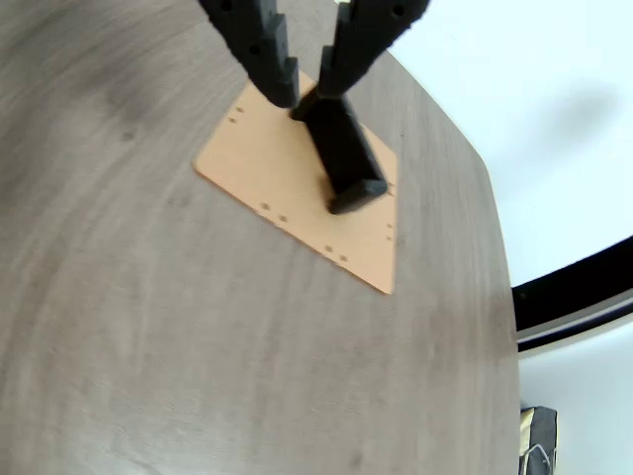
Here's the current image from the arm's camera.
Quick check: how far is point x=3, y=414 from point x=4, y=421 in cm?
0.3 cm
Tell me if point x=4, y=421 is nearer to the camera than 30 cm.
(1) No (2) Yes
(2)
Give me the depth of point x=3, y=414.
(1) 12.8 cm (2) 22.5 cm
(1)
